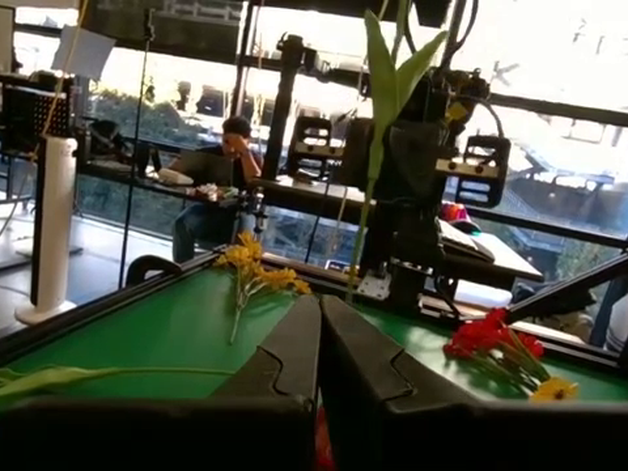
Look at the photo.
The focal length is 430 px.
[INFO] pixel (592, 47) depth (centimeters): 297.7
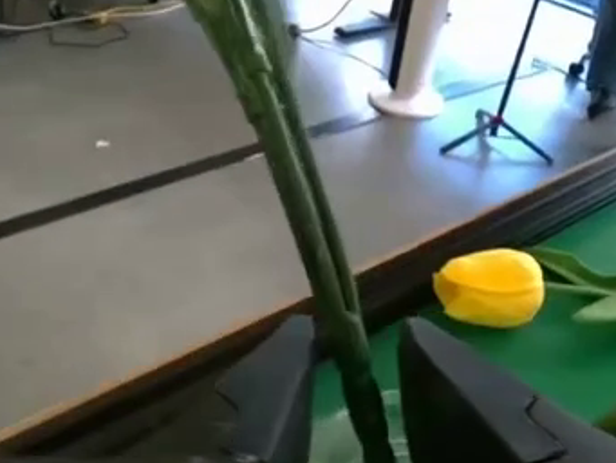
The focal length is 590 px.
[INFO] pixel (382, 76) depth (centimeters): 264.0
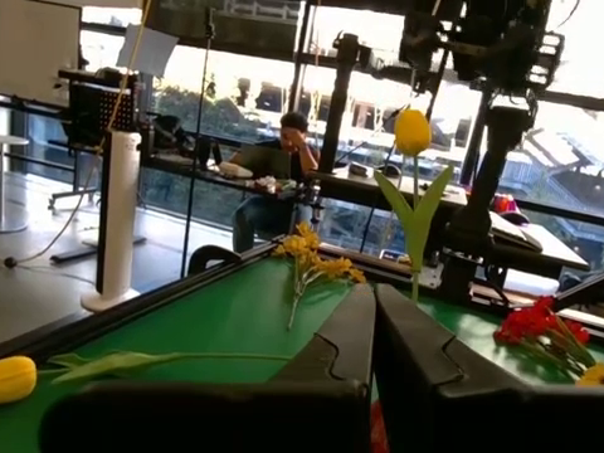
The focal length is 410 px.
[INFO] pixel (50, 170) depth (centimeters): 415.3
